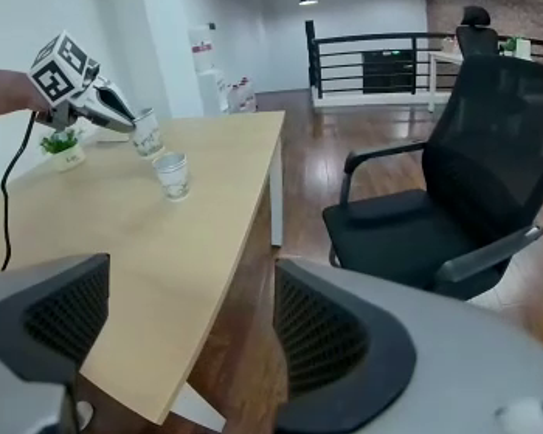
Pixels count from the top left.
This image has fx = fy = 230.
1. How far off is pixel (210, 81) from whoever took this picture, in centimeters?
Approximately 181.0 centimeters.
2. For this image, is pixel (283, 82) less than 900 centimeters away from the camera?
yes
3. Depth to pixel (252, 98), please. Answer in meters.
3.284 meters from the camera.
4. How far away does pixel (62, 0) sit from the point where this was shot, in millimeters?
About 505 millimeters.
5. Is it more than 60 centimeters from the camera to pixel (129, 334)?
no
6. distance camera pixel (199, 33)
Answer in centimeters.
Pixel (199, 33) sits about 158.1 centimeters away.
